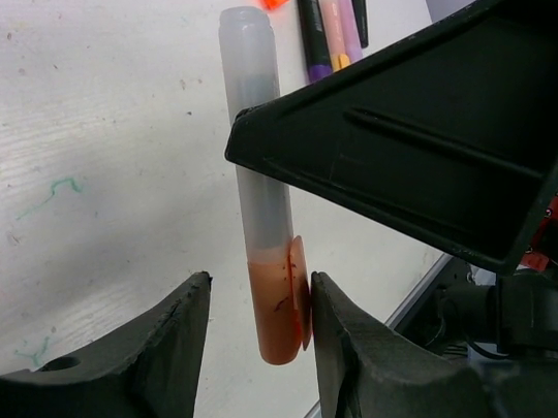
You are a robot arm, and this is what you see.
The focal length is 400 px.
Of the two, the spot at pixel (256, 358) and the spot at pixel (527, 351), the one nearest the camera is the spot at pixel (256, 358).
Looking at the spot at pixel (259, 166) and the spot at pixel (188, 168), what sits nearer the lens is the spot at pixel (259, 166).
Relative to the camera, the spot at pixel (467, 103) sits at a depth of 9.4 cm.
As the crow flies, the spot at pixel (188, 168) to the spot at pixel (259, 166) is 17.0 cm.
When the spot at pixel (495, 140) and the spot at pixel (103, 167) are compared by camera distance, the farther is the spot at pixel (103, 167).
